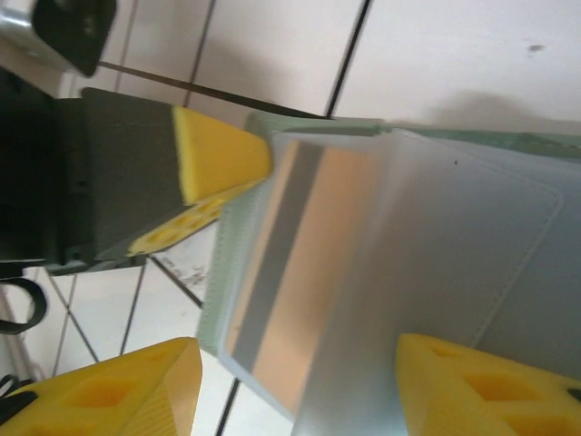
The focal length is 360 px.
Input: Hey, which is nearer the camera, the spot at (x=201, y=217) or the spot at (x=414, y=169)?
A) the spot at (x=201, y=217)
B) the spot at (x=414, y=169)
Output: B) the spot at (x=414, y=169)
Input: Who's farther from the camera here, the spot at (x=182, y=24) or the spot at (x=516, y=276)?
A) the spot at (x=182, y=24)
B) the spot at (x=516, y=276)
Output: A) the spot at (x=182, y=24)
Input: Please estimate how far the spot at (x=201, y=217) lies from the spot at (x=414, y=169).
A) 18 cm
B) 8 cm
Output: B) 8 cm
